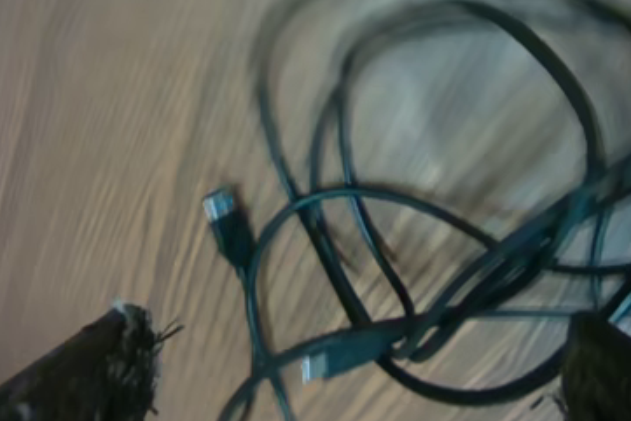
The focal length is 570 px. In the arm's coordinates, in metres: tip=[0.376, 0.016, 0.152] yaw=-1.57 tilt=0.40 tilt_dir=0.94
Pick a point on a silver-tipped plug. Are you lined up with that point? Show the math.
Silver-tipped plug: at (320, 367)
Spot straight below the gripper: (488, 146)
Gap right in the image ≈ -0.079 m
Gap up in the image ≈ -0.124 m
Image right, in the arm's axes = (cos(yaw), sin(yaw)) = (cos(-1.57), sin(-1.57)) = (0.001, -1.000)
Image up, in the arm's axes = (-sin(yaw), cos(yaw)) = (1.000, 0.001)
Move = gap right × image right + gap up × image up = -0.079 × (0.001, -1.000) + (-0.124) × (1.000, 0.001) = (-0.124, 0.079) m
Goal = tip + move = (0.376, 0.016) + (-0.124, 0.079) = (0.252, 0.095) m
Distance to move = √((-0.124)² + 0.079²) = 0.147 m
Lined up (within 0.02 m)? 0.147 ≥ 0.02, so no
